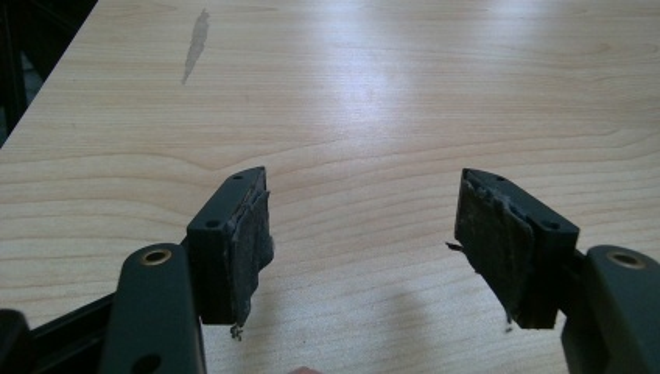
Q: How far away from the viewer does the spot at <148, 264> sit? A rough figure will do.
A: I'd say 7cm.
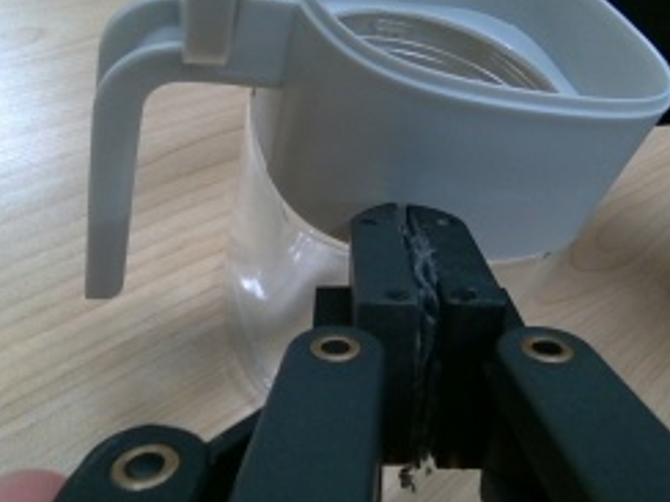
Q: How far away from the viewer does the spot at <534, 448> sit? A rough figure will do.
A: I'd say 6cm.
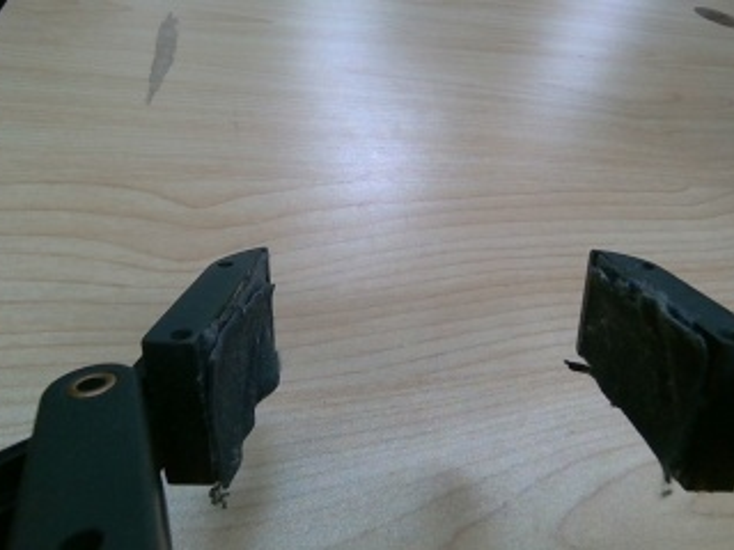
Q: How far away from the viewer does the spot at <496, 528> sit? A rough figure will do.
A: I'd say 11cm.
